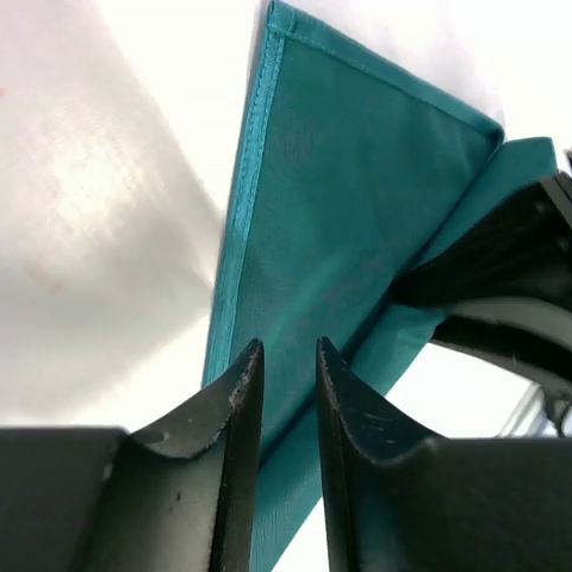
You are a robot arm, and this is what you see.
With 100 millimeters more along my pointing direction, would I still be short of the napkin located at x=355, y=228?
no

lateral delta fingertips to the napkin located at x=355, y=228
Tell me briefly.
My estimate is 31 millimeters right.

